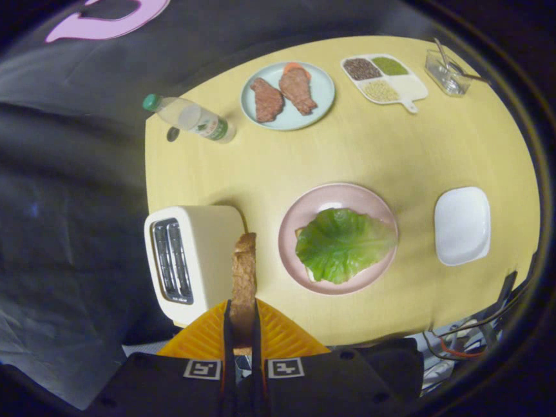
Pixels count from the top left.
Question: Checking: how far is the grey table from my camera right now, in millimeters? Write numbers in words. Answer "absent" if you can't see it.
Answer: absent

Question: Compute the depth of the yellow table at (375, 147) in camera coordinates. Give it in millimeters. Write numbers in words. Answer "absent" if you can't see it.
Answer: Three hundred fifty-three millimetres.

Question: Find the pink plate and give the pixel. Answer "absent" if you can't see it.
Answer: (335, 195)

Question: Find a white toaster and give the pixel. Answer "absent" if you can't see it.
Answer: (192, 263)

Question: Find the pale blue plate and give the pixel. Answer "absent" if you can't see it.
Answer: (319, 105)

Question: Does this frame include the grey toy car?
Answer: No.

